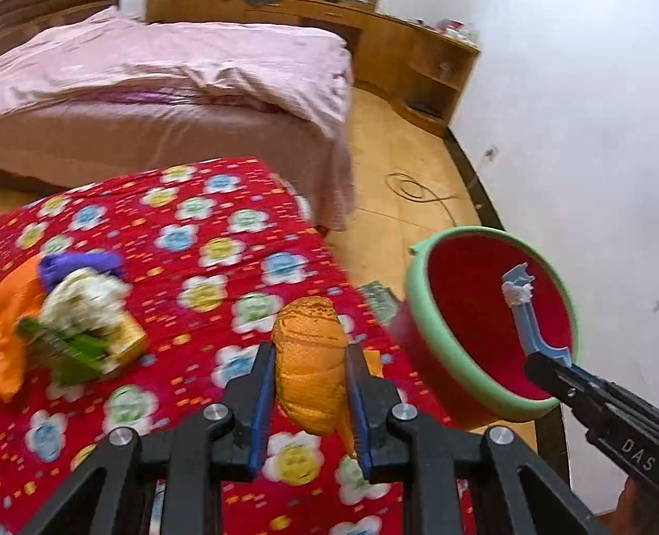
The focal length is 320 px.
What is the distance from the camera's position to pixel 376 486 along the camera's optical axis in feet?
0.573

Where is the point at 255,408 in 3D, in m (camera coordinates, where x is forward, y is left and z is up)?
(0.079, 0.020, -0.038)

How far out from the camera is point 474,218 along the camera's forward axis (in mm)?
1571

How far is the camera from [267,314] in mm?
247

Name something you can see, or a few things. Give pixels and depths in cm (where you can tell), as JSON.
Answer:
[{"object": "pink cover", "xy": [152, 82], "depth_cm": 71.7}, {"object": "razor handle", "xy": [524, 311], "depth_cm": 16.7}, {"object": "cable", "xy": [415, 189]}, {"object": "crumpled orange wrapper", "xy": [311, 363], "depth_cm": 11.1}, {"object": "red flowered table", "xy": [194, 238], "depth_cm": 28.5}]

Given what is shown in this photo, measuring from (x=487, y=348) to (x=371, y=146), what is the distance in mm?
1631

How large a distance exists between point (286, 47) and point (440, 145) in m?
1.447

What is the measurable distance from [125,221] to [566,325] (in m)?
0.531

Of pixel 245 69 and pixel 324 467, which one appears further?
pixel 245 69

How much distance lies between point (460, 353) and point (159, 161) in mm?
912

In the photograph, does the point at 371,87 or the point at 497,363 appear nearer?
the point at 497,363

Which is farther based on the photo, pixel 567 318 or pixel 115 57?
pixel 115 57

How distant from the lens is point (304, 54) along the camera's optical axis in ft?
3.616

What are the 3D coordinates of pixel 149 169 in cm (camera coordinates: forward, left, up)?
(82.3, 53.8, 29.7)

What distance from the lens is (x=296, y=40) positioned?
1.366 meters

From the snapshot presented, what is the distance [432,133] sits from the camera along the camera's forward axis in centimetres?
233.3

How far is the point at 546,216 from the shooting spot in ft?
3.507

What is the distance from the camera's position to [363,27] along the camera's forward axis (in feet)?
7.613
